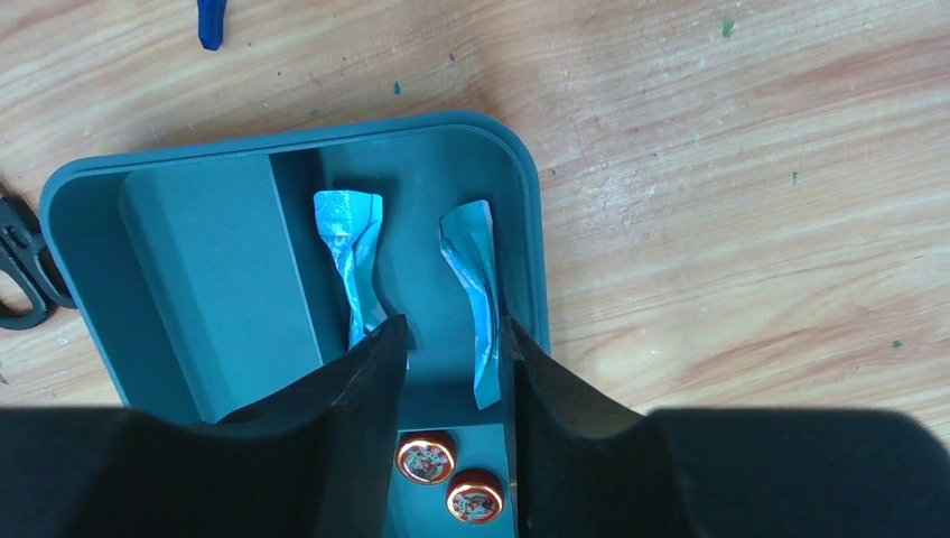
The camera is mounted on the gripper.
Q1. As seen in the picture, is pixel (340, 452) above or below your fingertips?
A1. below

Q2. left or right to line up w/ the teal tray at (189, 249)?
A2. left

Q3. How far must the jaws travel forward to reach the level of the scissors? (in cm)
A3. 4 cm

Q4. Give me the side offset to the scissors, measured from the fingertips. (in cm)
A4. 16 cm to the left

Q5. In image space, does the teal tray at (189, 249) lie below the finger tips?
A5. no

